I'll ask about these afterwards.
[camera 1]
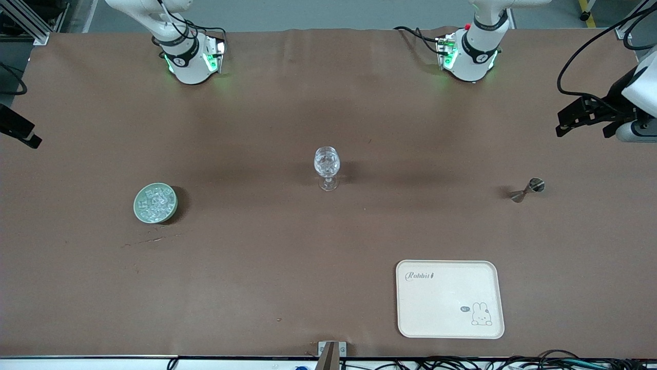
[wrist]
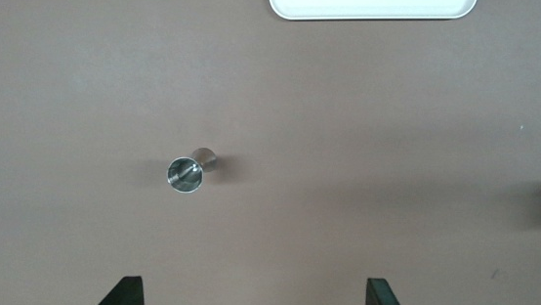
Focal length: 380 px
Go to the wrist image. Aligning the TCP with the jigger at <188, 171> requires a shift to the left.
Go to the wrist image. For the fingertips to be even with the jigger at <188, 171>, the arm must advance 14 inches.
